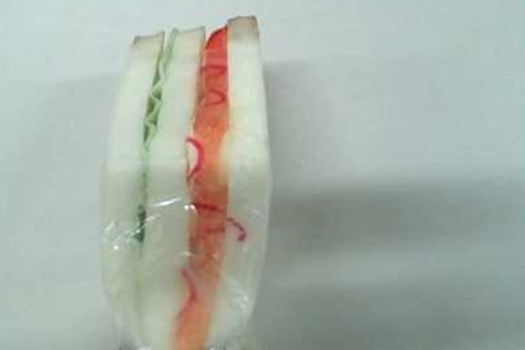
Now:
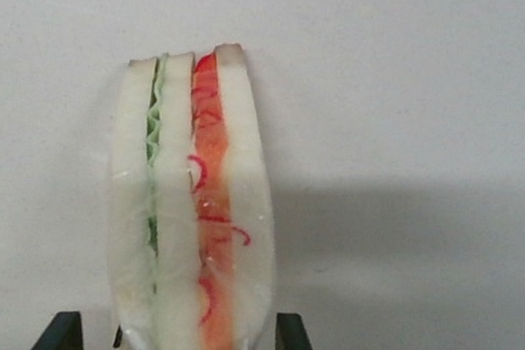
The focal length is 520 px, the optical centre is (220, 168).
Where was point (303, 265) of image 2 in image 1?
[301, 233]
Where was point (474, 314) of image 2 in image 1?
[452, 266]
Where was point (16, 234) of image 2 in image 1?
[55, 223]
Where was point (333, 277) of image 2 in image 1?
[327, 241]
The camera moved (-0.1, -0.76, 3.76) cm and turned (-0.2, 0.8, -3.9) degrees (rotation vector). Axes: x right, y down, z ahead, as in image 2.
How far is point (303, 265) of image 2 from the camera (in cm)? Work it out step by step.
Same point in image 1: (301, 233)
Lens distortion: small
Without the rotation = (301, 233) rotated by (0.2, -0.8, 3.9) degrees = (289, 236)
Parallax in y = 236 - 265 = -29 px
Pixels from centre = 236 - 168 = 68 px
Depth = (focal length * move down - pixels from centre * move ahead) / parallax = (520 * (-0.76) - 68 * 3.76) / (-29) = (-395.2 - 255.68) / (-29) = -650.88 / (-29) = 22.4 cm
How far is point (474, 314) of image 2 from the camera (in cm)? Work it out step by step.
Same point in image 1: (452, 266)
Lens distortion: small
Without the rotation = (452, 266) rotated by (0.2, -0.8, 3.9) degrees = (436, 279)
Parallax in x = 436 - 474 = -38 px
Pixels from centre = 436 - 220 = 216 px
Depth = (focal length * move right - pixels from centre * move ahead) / parallax = (520 * (-0.1) - 216 * 3.76) / (-38) = (-52 - 812.16) / (-38) = -864.16 / (-38) = 22.7 cm
